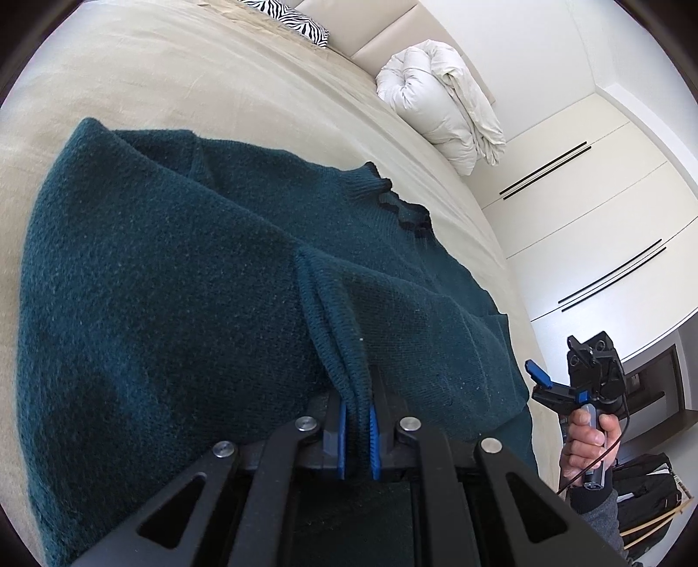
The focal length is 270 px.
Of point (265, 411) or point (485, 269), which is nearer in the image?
point (265, 411)

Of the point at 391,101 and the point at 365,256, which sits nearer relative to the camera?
the point at 365,256

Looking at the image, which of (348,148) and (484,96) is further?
(484,96)

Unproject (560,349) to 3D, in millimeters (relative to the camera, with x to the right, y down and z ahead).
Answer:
(1257, 292, 1208)

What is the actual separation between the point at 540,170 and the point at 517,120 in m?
0.466

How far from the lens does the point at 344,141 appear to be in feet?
0.894

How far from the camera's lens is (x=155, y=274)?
6.9cm

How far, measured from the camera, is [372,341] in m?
0.125

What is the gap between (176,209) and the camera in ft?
0.258

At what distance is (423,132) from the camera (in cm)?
93.6

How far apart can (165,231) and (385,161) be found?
349mm

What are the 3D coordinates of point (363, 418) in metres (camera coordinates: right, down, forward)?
(0.005, 0.043, 0.090)

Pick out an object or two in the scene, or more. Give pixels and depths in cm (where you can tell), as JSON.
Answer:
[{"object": "teal sweater", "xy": [183, 279], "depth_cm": 7.5}, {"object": "black backpack", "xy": [645, 497]}]

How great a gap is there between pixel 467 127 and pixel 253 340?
1230 mm

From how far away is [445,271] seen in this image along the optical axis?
0.273 metres

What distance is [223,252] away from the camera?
89 millimetres

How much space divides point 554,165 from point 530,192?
0.319m

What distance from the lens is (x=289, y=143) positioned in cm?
18.3
